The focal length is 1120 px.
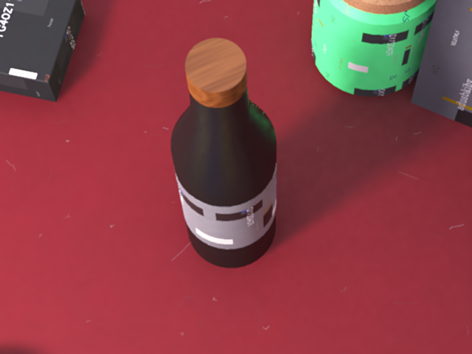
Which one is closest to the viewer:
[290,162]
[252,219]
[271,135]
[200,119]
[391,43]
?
[200,119]

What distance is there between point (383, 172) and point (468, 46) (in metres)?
0.119

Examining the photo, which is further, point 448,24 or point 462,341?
point 462,341

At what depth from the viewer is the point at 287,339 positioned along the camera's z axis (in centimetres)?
72.8

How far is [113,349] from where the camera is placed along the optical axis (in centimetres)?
72.9

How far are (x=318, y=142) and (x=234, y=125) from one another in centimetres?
21.0

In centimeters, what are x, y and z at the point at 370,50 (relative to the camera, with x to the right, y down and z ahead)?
(8.7, -8.2, 72.5)

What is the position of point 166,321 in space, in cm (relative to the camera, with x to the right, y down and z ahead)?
(-4.6, 9.5, 73.5)

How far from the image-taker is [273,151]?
0.626m

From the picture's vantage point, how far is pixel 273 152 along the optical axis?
62.6 centimetres

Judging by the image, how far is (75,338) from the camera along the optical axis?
0.732 meters

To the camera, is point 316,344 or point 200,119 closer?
point 200,119

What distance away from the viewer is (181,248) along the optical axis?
75.4 centimetres

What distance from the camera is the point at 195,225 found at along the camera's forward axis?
2.269ft

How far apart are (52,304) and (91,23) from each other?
8.44 inches

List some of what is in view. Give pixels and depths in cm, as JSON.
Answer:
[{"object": "bottle", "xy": [225, 159], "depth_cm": 60.0}]

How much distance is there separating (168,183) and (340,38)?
155 millimetres

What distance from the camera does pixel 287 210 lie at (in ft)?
2.499
